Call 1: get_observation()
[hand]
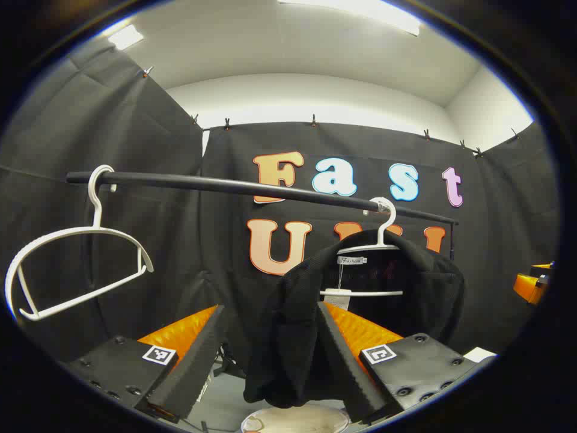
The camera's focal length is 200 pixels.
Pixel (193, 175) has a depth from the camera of 43.0 in.
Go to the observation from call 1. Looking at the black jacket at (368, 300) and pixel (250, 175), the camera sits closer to the black jacket at (368, 300).
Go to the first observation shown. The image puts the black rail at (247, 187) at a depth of 10.2 in.
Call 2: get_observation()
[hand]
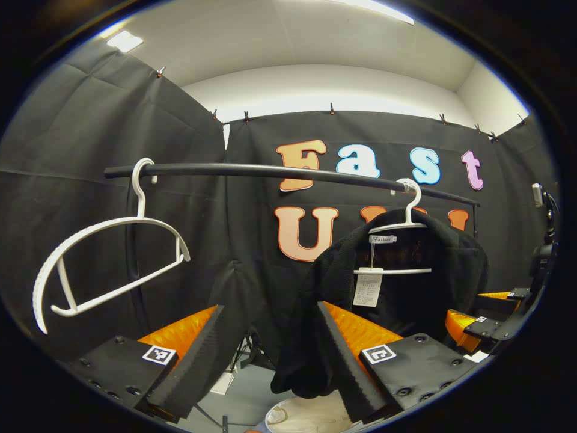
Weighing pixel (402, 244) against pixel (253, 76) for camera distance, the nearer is pixel (402, 244).
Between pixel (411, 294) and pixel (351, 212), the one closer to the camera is pixel (411, 294).
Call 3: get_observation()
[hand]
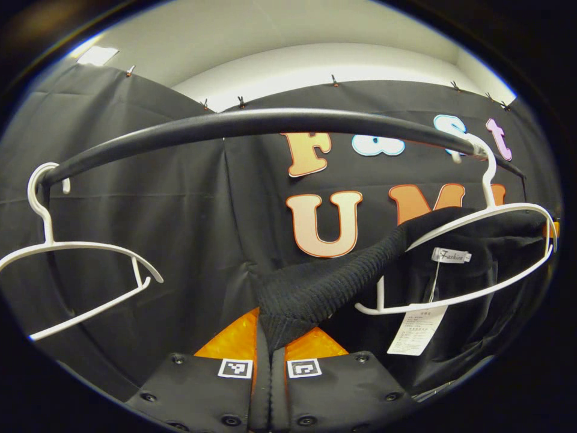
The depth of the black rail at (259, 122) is 4.1 in.
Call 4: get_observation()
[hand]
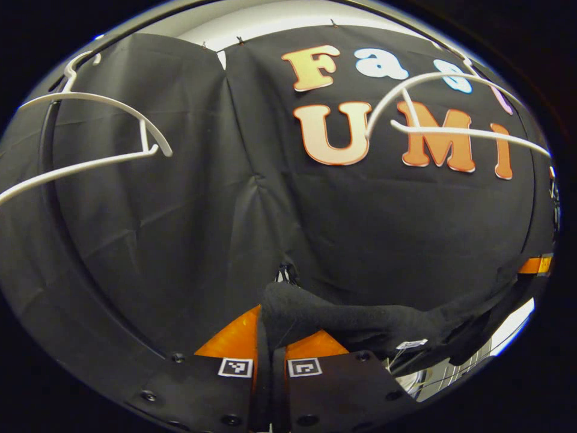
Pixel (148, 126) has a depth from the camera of 7.7 in.
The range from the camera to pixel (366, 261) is 36.9 in.
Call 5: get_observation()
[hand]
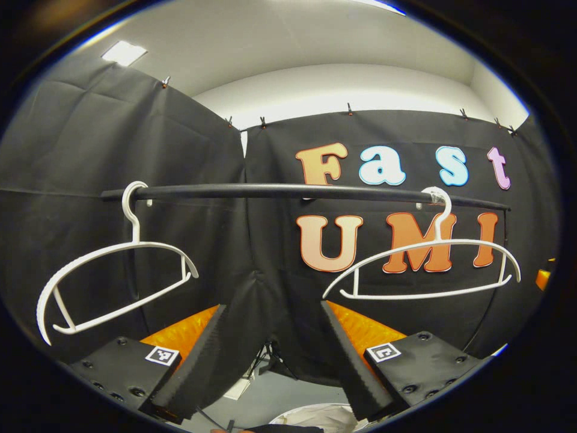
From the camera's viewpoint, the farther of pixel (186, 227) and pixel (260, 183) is pixel (260, 183).
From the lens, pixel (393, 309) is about 29.9 in away.
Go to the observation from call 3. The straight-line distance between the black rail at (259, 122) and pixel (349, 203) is 28.7 in.
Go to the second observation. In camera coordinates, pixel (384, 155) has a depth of 37.5 in.
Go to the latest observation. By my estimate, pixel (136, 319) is 15.8 in from the camera.
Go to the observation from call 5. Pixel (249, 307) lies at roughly 38.4 in from the camera.
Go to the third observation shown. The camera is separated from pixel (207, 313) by 26.8 in.
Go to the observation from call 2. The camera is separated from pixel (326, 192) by 39.5 in.
